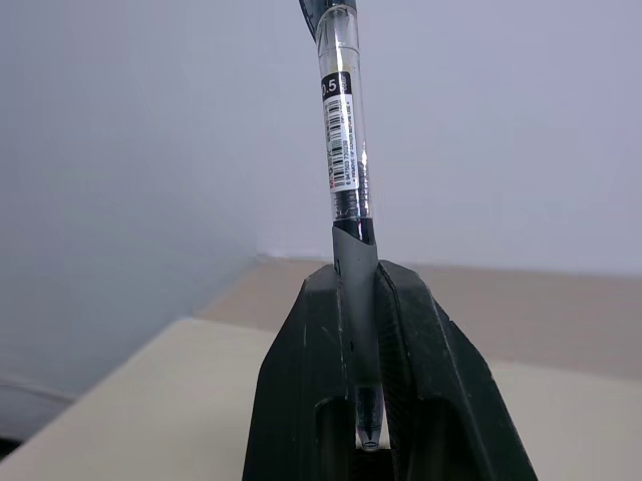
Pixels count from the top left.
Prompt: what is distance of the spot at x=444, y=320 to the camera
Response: 70 mm.

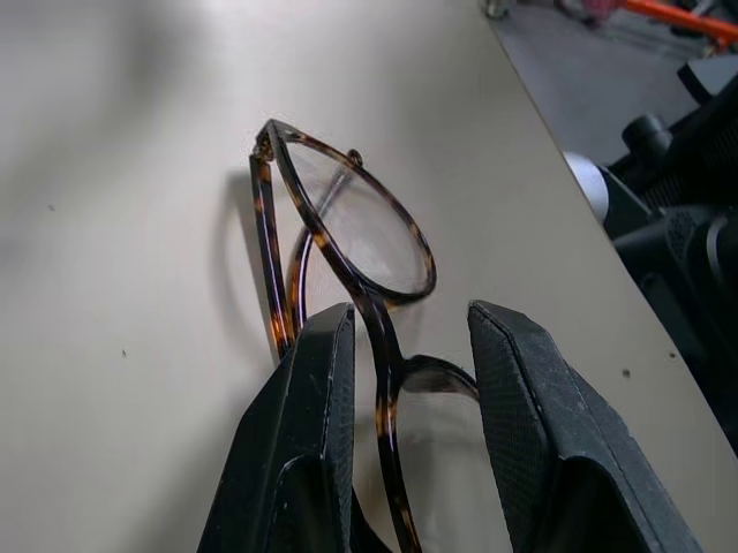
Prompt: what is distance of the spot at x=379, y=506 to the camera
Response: 100 mm.

